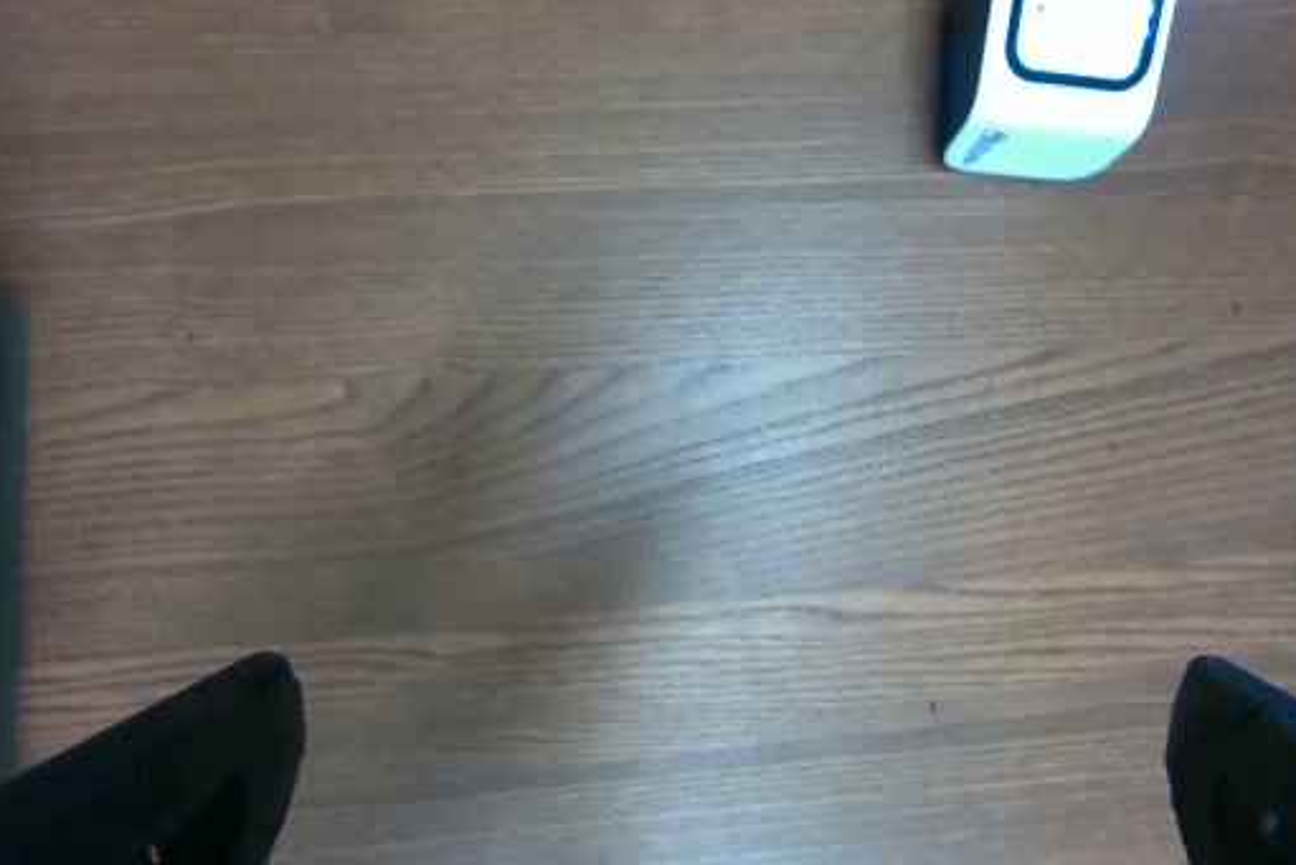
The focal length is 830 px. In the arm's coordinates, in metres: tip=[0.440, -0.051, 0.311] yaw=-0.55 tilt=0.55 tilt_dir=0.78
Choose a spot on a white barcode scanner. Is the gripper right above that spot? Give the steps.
White barcode scanner: pixel (1061, 16)
Where the gripper would land: (627, 529)
Error right in the image: about 0.190 m
Error up in the image: about 0.239 m
Image right, in the arm's axes = (cos(yaw), sin(yaw)) = (cos(-0.55), sin(-0.55)) = (0.853, -0.523)
Image up, in the arm's axes = (-sin(yaw), cos(yaw)) = (0.523, 0.853)
Move = error right * image right + error up * image up = 0.190 * (0.853, -0.523) + 0.239 * (0.523, 0.853) = (0.287, 0.104) m
New position = tip + move = (0.440, -0.051) + (0.287, 0.104) = (0.727, 0.053) m
Distance to move = sqrt(0.287^2 + 0.104^2) = 0.305 m
Lined up (within 0.02 m)? 0.305 >= 0.02, so no
